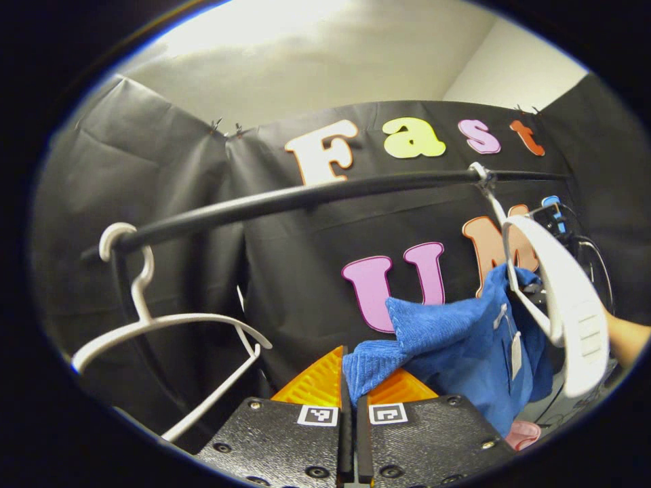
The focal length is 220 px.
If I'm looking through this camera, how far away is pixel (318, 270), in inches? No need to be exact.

24 inches.

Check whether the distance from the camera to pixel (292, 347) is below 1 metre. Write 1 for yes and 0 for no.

1

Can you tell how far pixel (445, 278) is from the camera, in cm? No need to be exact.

55 centimetres.

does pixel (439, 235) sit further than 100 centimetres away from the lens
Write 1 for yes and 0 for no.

0

